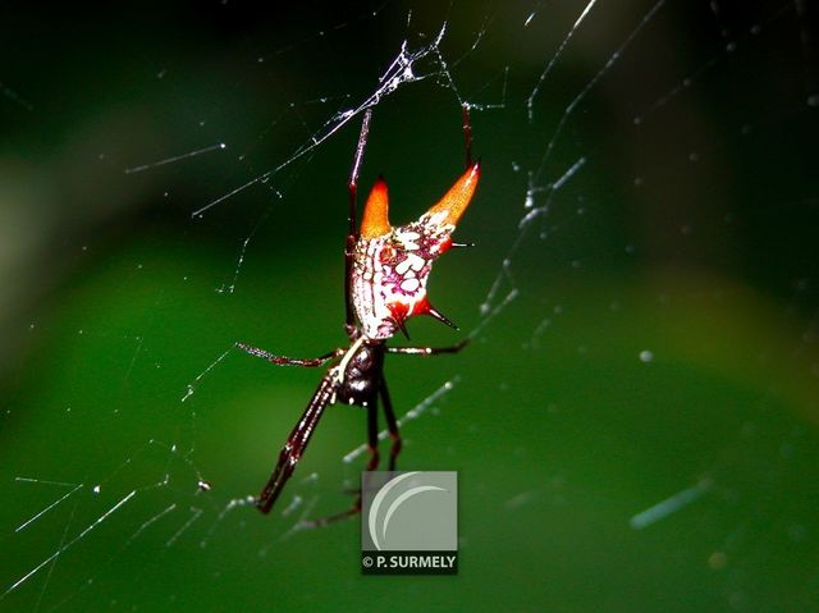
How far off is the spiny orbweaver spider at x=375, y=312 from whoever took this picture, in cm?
It's roughly 7.2 centimetres from the lens.

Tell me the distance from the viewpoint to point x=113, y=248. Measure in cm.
Roughly 8.4 centimetres.

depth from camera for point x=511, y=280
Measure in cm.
10.2 centimetres or so.

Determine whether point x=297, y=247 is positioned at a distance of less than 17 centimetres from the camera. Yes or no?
Yes.

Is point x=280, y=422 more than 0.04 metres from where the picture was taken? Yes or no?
Yes.

